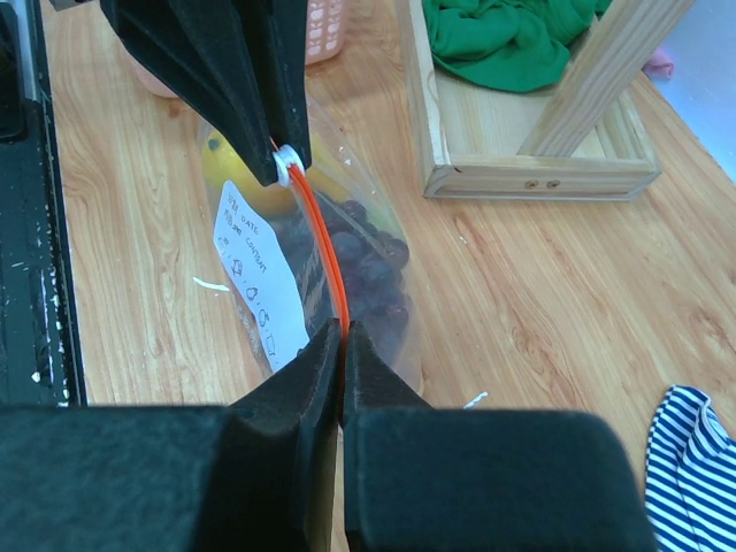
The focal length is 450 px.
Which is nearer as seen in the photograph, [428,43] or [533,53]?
[428,43]

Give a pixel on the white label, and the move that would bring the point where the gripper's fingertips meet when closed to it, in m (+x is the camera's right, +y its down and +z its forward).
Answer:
(259,277), offset (-0.045, -0.017, 0.069)

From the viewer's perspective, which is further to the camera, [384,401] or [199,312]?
[199,312]

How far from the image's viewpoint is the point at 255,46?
15.6cm

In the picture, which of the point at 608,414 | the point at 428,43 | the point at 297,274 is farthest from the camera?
the point at 428,43

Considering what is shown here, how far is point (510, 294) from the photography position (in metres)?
0.425

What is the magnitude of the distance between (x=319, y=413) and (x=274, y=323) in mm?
133

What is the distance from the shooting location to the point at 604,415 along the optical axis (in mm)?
385

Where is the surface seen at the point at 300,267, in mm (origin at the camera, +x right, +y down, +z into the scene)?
(-28, -3, 197)

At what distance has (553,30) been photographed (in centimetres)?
54.6

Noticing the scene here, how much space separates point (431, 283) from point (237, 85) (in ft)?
0.986

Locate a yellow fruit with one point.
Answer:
[259, 190]

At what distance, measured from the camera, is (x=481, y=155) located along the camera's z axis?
1.396 ft

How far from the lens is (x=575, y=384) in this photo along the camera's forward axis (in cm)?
39.4

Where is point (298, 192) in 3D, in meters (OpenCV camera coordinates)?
(-0.027, -0.032, 0.179)

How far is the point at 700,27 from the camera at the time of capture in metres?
0.533

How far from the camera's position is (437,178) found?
433 millimetres

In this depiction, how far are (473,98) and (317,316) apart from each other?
43.6 cm

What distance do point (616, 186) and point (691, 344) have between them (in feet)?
0.560
